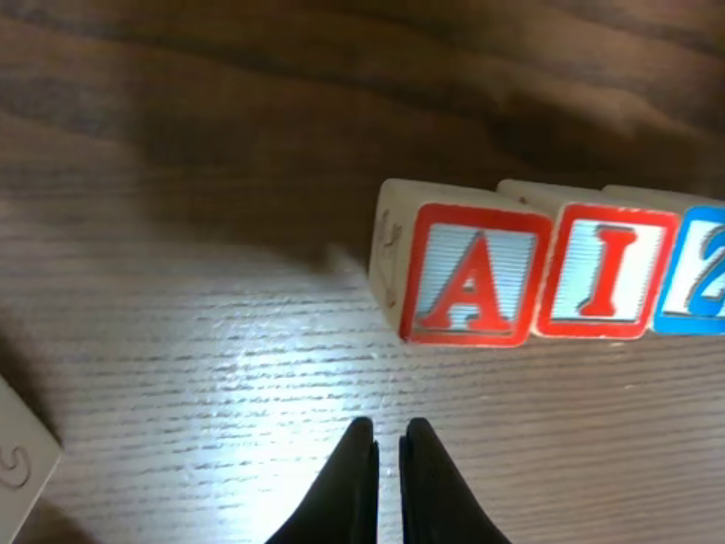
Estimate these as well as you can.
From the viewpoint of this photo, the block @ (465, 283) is 9.5 centimeters away.
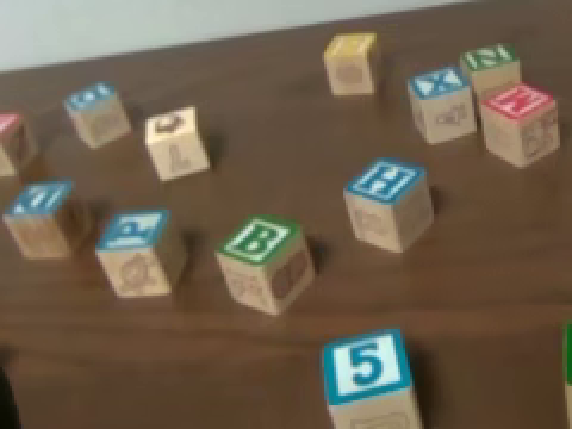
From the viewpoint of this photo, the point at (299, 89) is 53.4 centimeters away.
